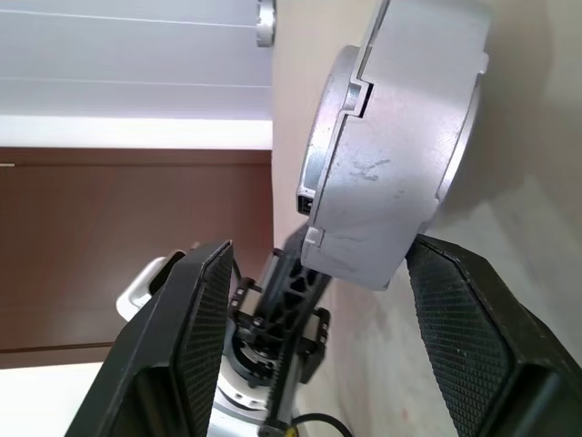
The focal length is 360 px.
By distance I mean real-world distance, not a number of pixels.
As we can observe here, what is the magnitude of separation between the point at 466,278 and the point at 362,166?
3.2 centimetres

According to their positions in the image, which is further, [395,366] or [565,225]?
[395,366]

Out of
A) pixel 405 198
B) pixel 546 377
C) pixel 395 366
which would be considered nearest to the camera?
pixel 546 377

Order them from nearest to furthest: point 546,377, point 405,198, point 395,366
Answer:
point 546,377
point 405,198
point 395,366

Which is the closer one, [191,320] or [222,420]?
[191,320]

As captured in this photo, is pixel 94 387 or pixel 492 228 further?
pixel 492 228

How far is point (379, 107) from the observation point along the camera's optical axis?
0.079 meters

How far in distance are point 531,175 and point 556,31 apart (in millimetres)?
35

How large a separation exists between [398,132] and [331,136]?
0.015 m

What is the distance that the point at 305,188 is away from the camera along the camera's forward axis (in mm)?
90

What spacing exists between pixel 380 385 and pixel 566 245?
0.142 metres

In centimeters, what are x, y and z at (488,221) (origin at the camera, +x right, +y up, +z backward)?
(6.1, -0.1, -10.7)

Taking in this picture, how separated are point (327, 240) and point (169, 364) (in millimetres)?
52

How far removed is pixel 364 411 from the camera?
22.6 centimetres

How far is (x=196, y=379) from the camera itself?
0.223ft

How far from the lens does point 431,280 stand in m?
0.084

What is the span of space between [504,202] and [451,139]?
0.038m

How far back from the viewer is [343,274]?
0.101 m

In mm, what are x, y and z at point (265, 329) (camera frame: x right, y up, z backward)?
(-9, -51, -166)

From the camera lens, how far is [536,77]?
9.1 cm

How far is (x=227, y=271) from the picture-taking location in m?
0.096

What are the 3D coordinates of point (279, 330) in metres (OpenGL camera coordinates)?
(-0.003, -0.051, -0.165)

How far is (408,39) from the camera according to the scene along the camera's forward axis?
8.0 centimetres
